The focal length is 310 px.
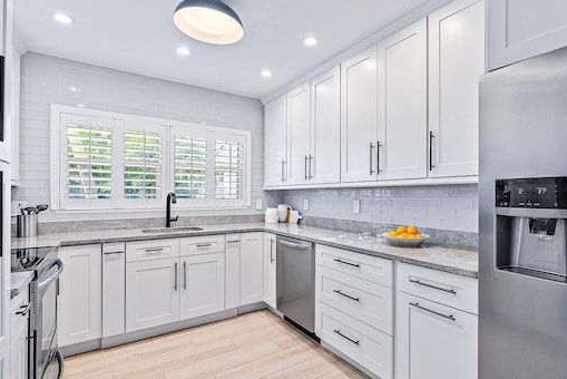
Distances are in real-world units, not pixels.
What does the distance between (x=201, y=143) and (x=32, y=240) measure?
182cm

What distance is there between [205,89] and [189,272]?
2161 mm

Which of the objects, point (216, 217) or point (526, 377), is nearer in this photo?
point (526, 377)

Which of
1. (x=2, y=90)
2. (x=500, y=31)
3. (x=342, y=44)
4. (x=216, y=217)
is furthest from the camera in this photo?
(x=216, y=217)

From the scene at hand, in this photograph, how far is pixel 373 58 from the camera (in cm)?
252

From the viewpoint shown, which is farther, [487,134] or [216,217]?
[216,217]

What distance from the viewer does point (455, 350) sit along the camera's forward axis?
151 centimetres

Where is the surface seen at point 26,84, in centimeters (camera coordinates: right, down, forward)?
(-230, -94, 299)

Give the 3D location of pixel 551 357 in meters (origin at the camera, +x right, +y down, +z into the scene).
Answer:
(1.02, 0.64, 1.09)

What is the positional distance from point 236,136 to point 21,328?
3013mm

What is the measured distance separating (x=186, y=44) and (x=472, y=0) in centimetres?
218

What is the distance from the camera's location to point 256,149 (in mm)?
4210

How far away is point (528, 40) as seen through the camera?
123cm

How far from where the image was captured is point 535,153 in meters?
1.16

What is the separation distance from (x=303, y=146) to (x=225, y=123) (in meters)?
1.15

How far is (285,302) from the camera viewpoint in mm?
3033

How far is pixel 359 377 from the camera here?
215cm

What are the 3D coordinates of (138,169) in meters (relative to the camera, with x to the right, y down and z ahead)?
(-1.53, -0.20, 3.42)

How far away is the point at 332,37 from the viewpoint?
2576 mm

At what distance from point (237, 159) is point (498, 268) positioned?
324 centimetres

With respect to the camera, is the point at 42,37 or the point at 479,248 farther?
the point at 42,37

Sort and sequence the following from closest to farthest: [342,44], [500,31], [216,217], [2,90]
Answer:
[2,90]
[500,31]
[342,44]
[216,217]

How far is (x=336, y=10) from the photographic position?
7.21 feet
